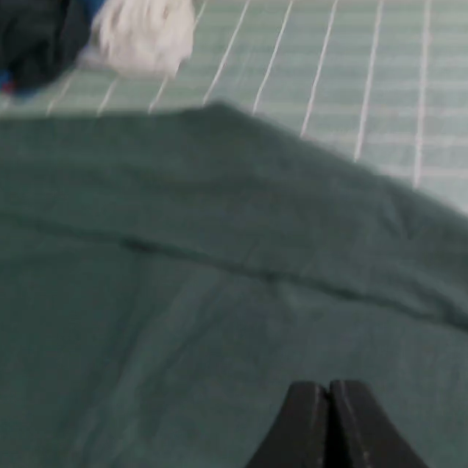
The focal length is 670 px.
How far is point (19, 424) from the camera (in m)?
0.393
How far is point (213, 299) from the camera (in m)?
0.439
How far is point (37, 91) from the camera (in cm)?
63.8
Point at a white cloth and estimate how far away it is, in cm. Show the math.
Pixel: (143, 21)
Edges: (92, 27), (193, 27)
Apparent size = 193 - 92 = 101 px
True size ~ 9.9 cm
Depth = focal length * true size / apparent size = 670 * 9.9 / 101 = 65.7 cm
